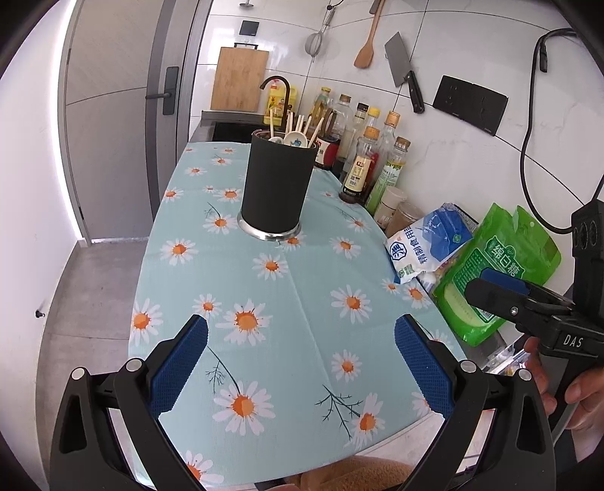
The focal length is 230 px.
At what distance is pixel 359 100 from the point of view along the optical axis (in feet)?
2.108

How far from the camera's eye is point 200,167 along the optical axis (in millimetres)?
558

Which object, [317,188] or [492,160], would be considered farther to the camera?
[317,188]

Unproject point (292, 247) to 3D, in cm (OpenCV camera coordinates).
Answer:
(-1.8, -0.9, 39.7)

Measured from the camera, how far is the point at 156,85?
80.3cm

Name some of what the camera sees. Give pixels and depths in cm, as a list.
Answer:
- black holder (278, 187): 34.2 cm
- counter (302, 302): 31.4 cm

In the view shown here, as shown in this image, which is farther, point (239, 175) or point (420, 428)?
point (239, 175)

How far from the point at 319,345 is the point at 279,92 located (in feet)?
3.961

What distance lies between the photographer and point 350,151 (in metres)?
0.618

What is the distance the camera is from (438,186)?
16.62 inches

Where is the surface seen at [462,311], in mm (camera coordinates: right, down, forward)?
(270, 101, 320)

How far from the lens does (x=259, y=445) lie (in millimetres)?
164

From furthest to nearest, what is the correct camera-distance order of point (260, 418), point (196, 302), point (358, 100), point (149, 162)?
point (149, 162) > point (358, 100) > point (196, 302) > point (260, 418)

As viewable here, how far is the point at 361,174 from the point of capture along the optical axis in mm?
530

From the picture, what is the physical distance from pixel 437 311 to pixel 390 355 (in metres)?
0.150

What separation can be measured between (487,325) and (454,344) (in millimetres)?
68

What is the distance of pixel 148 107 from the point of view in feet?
2.860

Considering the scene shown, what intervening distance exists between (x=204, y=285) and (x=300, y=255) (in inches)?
6.46
